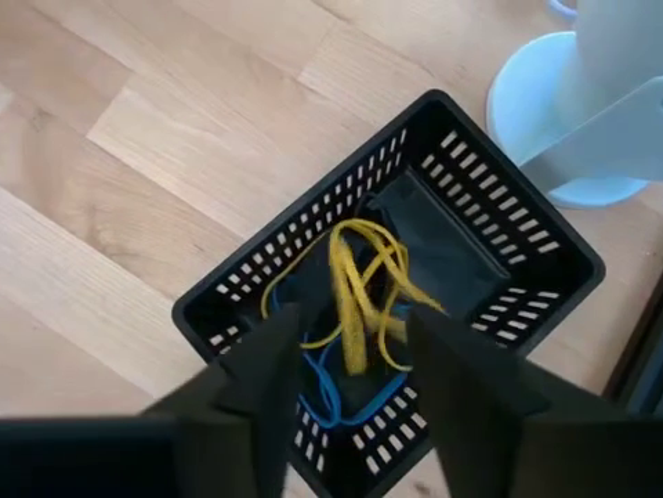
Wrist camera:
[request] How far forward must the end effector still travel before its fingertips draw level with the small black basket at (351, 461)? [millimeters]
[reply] 58
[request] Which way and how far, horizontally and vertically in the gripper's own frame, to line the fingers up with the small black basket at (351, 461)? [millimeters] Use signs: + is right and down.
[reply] (5, 105)
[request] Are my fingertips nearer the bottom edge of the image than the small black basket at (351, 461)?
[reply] no
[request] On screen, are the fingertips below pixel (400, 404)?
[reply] no
